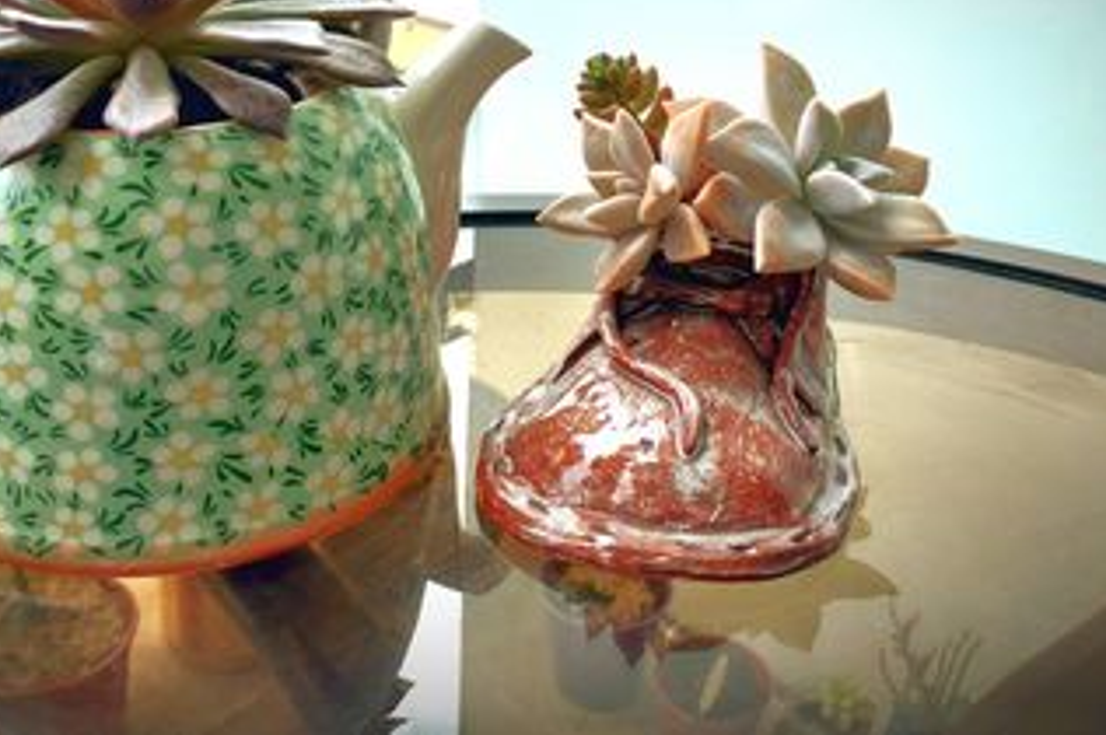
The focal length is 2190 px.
Estimate how far from the lens the red glazed ceramic vase near (684, 432) is. I need it in centimetres. Format: JSON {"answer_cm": 58.1}
Would a ruler show the red glazed ceramic vase near (684, 432) as wider than 17 centimeters? Format: JSON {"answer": false}
how far the floral teapot near (155, 232) from the red glazed ceramic vase near (684, 432)
I need it in centimetres. Format: JSON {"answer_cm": 14.9}
distance from camera to the floral teapot, in centimetres? Format: JSON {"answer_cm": 55.3}
